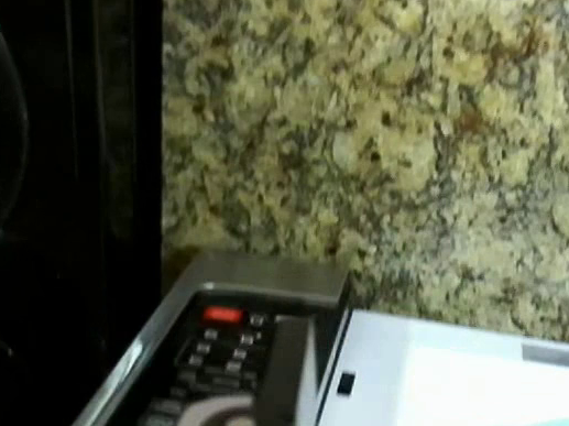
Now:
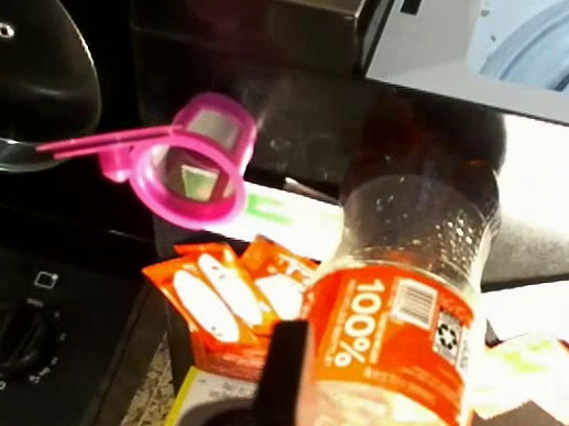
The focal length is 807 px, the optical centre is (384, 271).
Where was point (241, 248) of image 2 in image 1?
out of view
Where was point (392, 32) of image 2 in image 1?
out of view
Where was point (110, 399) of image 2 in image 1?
out of view
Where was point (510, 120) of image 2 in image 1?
out of view
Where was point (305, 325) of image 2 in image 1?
moved
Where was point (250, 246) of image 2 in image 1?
out of view
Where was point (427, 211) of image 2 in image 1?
out of view
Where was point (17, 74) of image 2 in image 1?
out of view
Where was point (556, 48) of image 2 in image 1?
out of view
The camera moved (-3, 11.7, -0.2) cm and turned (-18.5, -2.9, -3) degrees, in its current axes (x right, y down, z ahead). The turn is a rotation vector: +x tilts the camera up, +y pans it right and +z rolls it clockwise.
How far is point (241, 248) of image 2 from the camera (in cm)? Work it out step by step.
Same point in image 1: out of view, so can't triangulate
Depth by eye ~ 43.3 cm
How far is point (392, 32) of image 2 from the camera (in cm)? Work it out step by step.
Same point in image 1: out of view, so can't triangulate
Depth by eye ~ 37.3 cm
